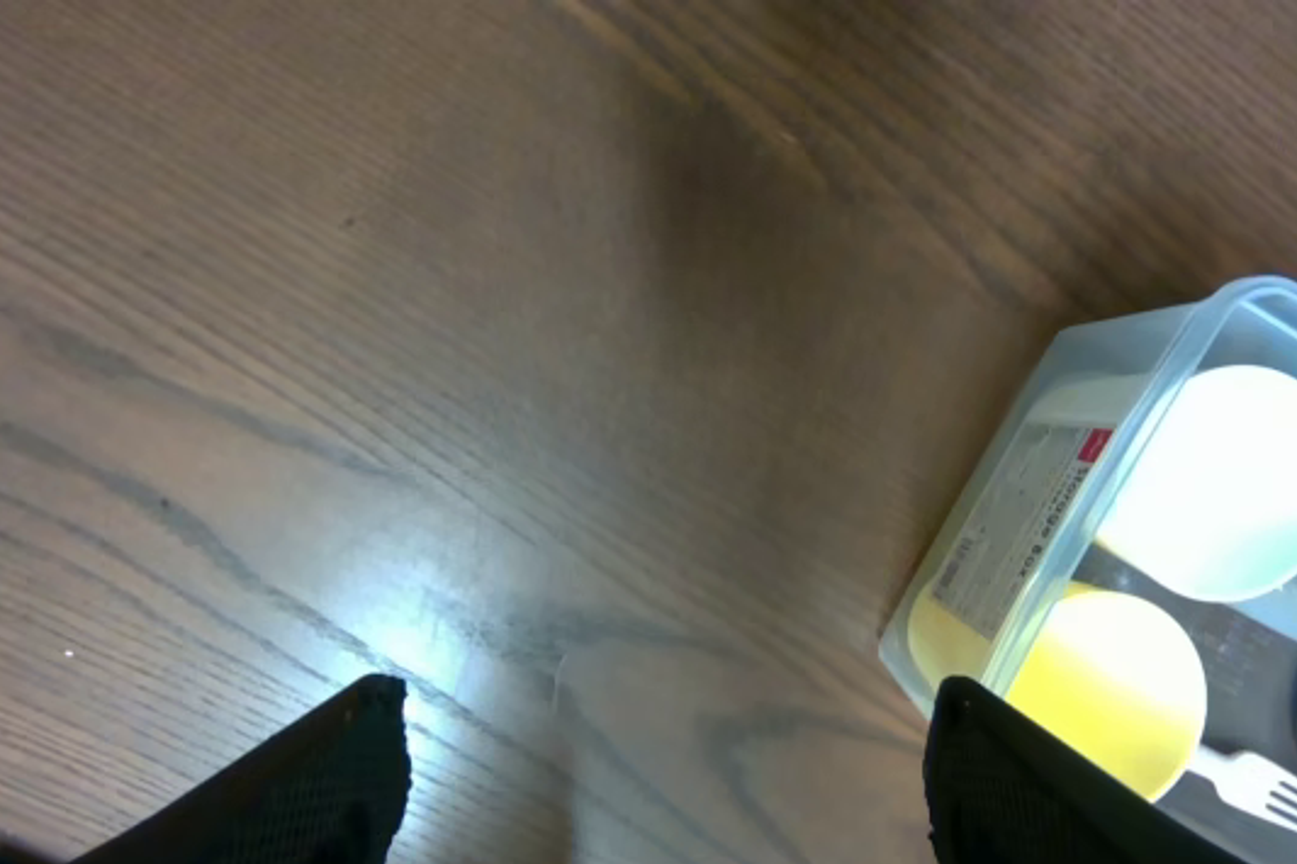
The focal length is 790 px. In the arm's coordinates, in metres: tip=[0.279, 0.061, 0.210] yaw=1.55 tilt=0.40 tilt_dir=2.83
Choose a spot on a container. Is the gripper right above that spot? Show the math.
Container: at (1008, 551)
Where the gripper would land: (586, 482)
Gap right in the picture ≈ 0.140 m
Gap up in the picture ≈ -0.016 m
Picture right, in the arm's axes = (cos(yaw), sin(yaw)) = (cos(1.55), sin(1.55)) = (0.021, 1.000)
Picture up, in the arm's axes = (-sin(yaw), cos(yaw)) = (-1.000, 0.021)
Move = gap right × picture right + gap up × picture up = 0.140 × (0.021, 1.000) + (-0.016) × (-1.000, 0.021) = (0.019, 0.140) m
Target = tip + move = (0.279, 0.061) + (0.019, 0.140) = (0.298, 0.201) m
Length of the move = √(0.019² + 0.140²) = 0.141 m
Lined up (within 0.02 m)? 0.141 ≥ 0.02, so no
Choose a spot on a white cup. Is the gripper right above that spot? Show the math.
White cup: at (1225, 509)
Where the gripper would land: (586, 482)
Gap right in the picture ≈ 0.198 m
Gap up in the picture ≈ 0.001 m
Picture right, in the arm's axes = (cos(yaw), sin(yaw)) = (cos(1.55), sin(1.55)) = (0.021, 1.000)
Picture up, in the arm's axes = (-sin(yaw), cos(yaw)) = (-1.000, 0.021)
Move = gap right × picture right + gap up × picture up = 0.198 × (0.021, 1.000) + 0.001 × (-1.000, 0.021) = (0.003, 0.198) m
Target = tip + move = (0.279, 0.061) + (0.003, 0.198) = (0.282, 0.259) m
Length of the move = √(0.003² + 0.198²) = 0.198 m
Lined up (within 0.02 m)? 0.198 ≥ 0.02, so no
